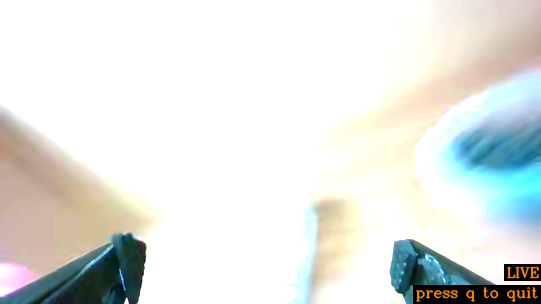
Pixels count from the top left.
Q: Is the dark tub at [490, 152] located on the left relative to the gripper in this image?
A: No.
